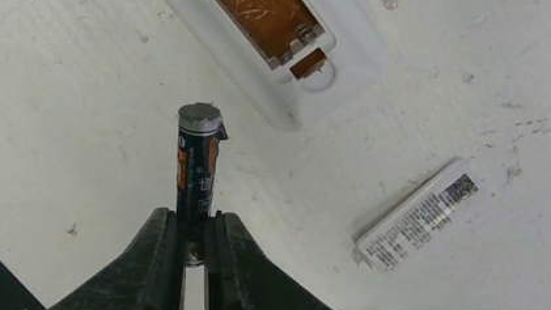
Quick one: depth of the small white barcoded tag?
A) 106 mm
B) 237 mm
C) 159 mm
Answer: B) 237 mm
The small white barcoded tag length?
A) 100 mm
B) 54 mm
Answer: B) 54 mm
